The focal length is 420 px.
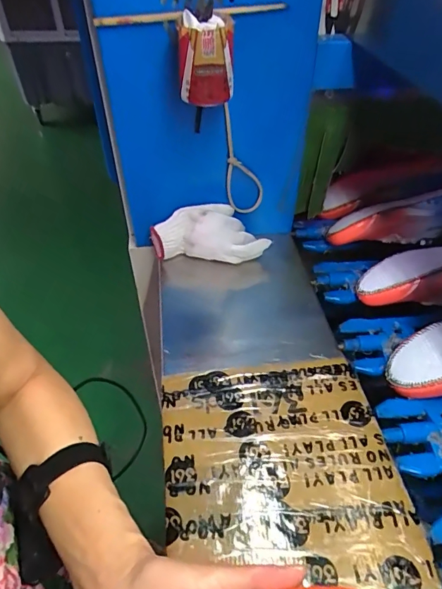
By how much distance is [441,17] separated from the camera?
1.543 feet

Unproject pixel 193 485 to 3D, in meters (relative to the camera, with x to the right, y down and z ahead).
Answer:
(-0.028, 0.197, 0.433)

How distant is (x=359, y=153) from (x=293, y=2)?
316mm

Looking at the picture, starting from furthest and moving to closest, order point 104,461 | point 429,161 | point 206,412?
point 429,161 → point 206,412 → point 104,461

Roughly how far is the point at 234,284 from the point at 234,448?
0.302m

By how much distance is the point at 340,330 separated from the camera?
631mm

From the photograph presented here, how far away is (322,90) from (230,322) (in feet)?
1.313

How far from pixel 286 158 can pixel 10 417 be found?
59.0 cm

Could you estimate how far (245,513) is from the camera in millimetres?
415

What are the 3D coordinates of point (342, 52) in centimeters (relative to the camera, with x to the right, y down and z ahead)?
(15.9, -31.7, 54.5)

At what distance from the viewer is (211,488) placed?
430mm

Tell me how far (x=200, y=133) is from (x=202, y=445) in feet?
1.385

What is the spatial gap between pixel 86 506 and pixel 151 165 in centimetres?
48.6

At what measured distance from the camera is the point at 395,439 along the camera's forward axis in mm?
507

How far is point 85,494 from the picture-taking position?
0.320 m

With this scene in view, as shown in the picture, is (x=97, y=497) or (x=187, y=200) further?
(x=187, y=200)

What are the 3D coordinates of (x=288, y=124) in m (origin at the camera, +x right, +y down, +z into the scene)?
(0.113, -0.284, 0.694)

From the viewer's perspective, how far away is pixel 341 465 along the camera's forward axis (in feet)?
1.466

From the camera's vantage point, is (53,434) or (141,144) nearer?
(53,434)

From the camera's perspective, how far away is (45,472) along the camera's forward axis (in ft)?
1.112

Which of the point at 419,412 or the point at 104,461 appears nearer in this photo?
the point at 104,461

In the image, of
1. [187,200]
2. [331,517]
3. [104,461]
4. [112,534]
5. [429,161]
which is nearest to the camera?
[112,534]

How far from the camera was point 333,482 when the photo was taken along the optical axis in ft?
1.425
